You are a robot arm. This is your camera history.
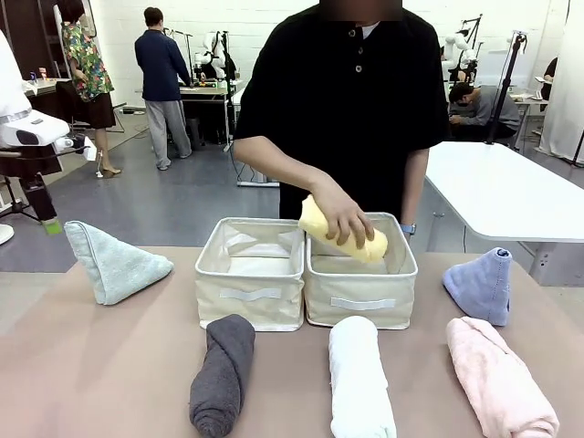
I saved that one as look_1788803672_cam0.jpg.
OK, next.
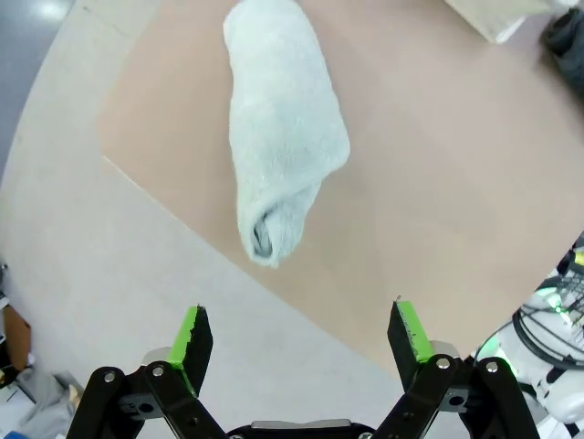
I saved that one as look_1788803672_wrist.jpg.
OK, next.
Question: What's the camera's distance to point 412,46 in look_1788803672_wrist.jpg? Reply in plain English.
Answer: It's about 0.29 metres away.

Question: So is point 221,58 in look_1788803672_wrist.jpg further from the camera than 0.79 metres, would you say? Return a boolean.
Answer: False

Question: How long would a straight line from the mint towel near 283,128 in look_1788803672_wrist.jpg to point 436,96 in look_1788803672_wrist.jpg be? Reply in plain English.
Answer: Close to 0.22 metres.

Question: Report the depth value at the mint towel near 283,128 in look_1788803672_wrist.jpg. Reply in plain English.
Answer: 0.18 metres, roughly.

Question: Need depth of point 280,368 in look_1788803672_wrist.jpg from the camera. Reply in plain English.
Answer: Its depth is about 1.48 metres.

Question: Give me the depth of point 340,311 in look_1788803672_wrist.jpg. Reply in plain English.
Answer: Approximately 0.40 metres.

